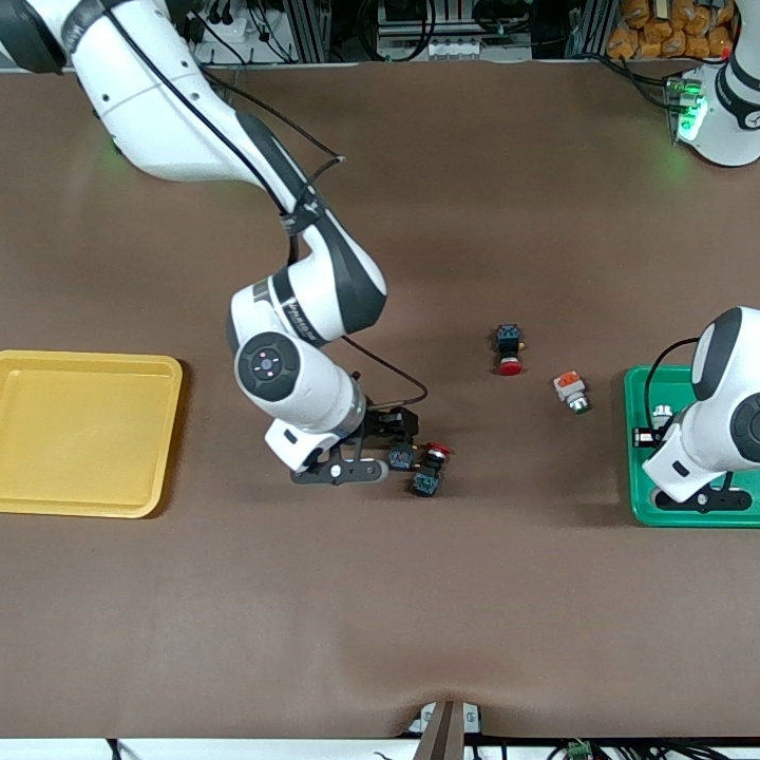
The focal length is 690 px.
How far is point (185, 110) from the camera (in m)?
0.65
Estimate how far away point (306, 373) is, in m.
0.68
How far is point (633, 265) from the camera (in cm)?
119.9
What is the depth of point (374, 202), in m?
1.25
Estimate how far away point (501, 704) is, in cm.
95.0
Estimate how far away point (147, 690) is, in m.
0.98
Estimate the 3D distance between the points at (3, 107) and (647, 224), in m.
1.25
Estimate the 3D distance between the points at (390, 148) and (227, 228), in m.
0.33
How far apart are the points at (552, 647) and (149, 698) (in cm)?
57.7
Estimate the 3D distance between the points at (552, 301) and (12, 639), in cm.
97.6
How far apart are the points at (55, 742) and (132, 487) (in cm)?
36.2
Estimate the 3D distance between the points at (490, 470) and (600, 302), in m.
0.35
